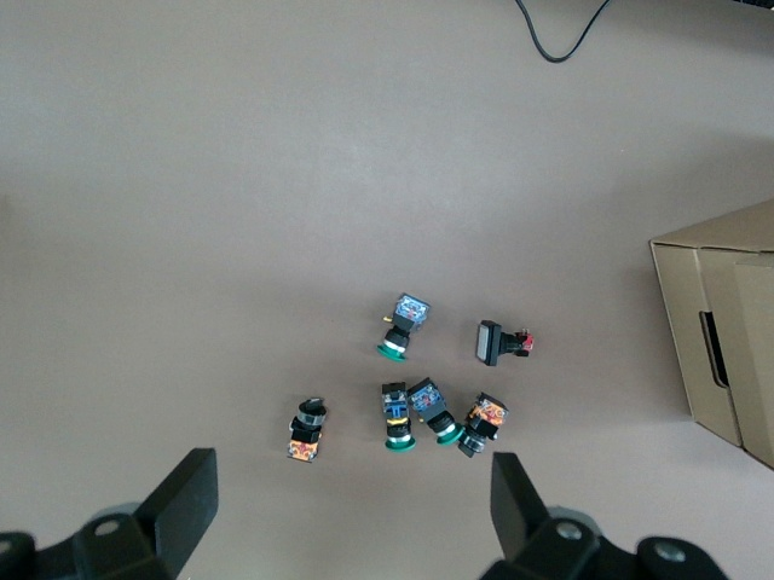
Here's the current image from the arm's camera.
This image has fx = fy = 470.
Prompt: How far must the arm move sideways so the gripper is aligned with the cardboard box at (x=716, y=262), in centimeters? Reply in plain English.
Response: In the left-right direction, the cardboard box at (x=716, y=262) is displaced from the claw by 32.9 centimeters right.

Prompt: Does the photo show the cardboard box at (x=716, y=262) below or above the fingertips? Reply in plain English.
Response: In the photo, the cardboard box at (x=716, y=262) is above the fingertips.

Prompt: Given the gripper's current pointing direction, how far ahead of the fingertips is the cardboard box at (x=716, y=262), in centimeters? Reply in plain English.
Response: Looking down the gripper's axis, the fingertips are behind the cardboard box at (x=716, y=262) by 28.9 centimeters.

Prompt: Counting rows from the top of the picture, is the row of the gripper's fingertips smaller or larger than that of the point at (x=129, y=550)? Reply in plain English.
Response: The row number is smaller for the gripper's fingertips.

